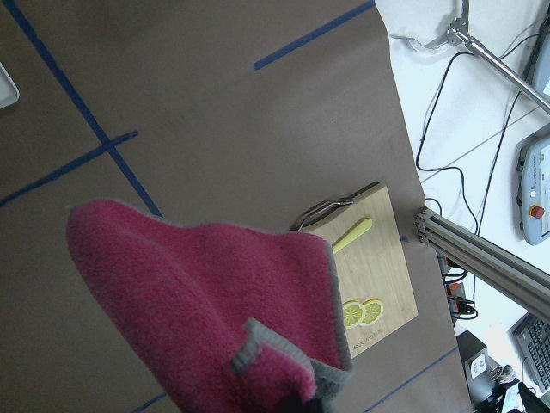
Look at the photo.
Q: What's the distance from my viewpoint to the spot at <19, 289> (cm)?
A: Close to 50.8 cm.
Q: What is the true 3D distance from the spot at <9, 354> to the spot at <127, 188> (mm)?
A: Straight line: 280 mm.
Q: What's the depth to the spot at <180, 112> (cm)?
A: Close to 50.4 cm.
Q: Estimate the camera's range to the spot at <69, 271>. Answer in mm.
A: Approximately 525 mm.
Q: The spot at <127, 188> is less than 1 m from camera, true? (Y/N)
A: Y
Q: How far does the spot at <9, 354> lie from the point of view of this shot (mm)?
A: Roughly 535 mm from the viewpoint.
